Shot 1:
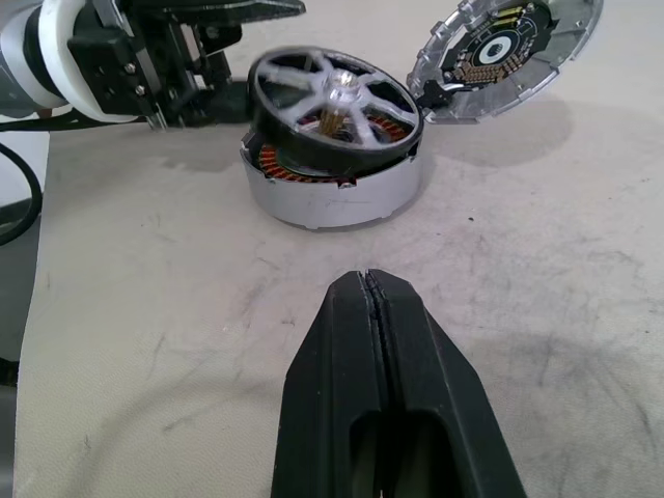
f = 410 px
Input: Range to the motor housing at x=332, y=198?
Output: 174 millimetres
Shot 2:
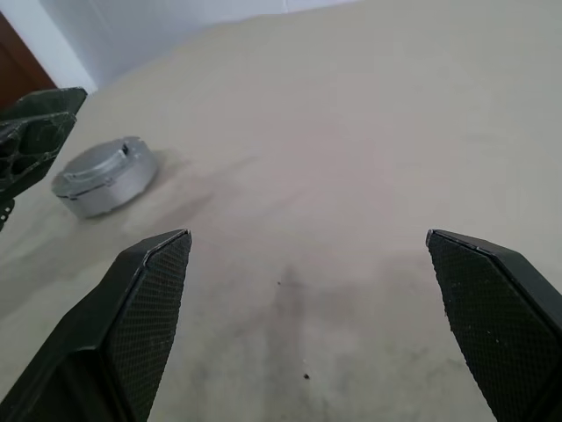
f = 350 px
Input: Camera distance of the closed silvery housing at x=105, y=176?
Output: 263 millimetres
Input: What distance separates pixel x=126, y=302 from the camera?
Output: 64 millimetres
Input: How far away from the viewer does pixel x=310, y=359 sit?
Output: 143 millimetres
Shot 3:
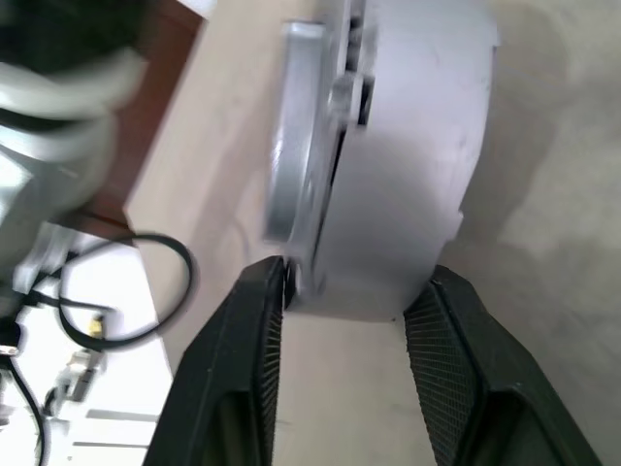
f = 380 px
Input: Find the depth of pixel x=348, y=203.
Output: 70 millimetres
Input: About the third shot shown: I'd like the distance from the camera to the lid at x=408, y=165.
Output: 69 millimetres
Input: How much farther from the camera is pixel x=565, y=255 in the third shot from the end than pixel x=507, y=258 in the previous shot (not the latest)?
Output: 96 millimetres
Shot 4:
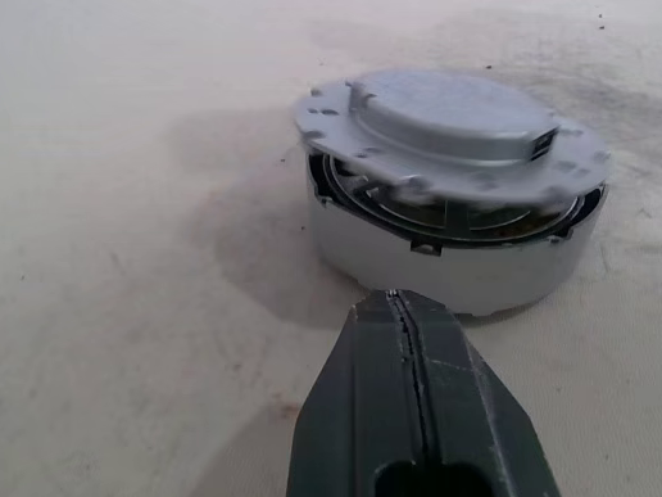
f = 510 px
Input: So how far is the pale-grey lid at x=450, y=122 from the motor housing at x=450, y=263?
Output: 31 millimetres
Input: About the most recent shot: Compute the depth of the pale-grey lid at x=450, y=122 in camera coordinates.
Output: 112 millimetres
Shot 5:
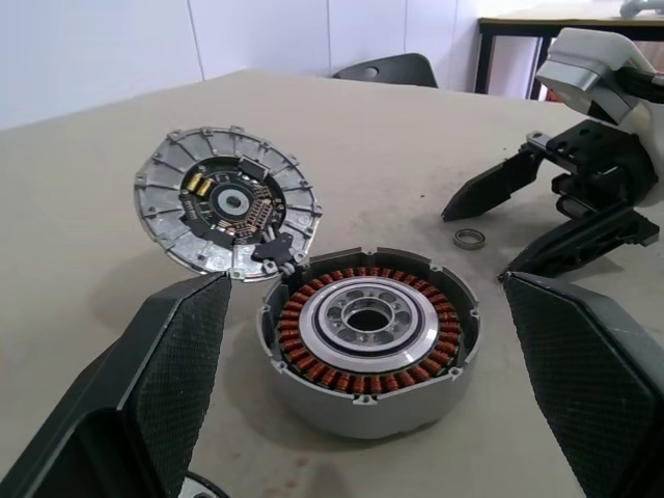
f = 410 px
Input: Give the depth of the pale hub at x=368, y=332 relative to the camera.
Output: 154 millimetres
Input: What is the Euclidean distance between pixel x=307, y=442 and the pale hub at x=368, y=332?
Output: 45 millimetres
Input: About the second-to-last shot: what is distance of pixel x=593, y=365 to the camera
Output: 113 millimetres
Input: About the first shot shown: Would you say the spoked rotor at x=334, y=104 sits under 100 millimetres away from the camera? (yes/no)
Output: no
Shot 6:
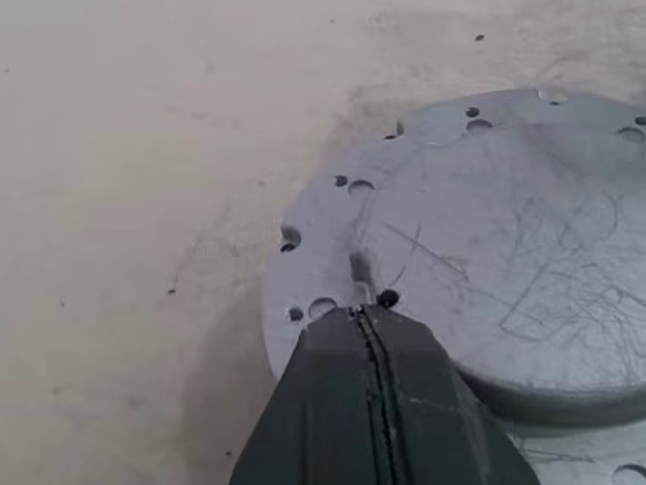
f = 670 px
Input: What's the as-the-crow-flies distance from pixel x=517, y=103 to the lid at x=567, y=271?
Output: 52 millimetres
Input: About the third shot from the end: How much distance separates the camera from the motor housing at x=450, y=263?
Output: 110 millimetres
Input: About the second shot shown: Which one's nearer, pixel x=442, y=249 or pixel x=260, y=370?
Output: pixel x=442, y=249
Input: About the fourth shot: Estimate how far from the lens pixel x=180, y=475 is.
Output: 90 millimetres
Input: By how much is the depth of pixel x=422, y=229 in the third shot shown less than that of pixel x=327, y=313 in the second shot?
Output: 86 millimetres
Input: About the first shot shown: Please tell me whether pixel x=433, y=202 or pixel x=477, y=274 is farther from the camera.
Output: pixel x=433, y=202
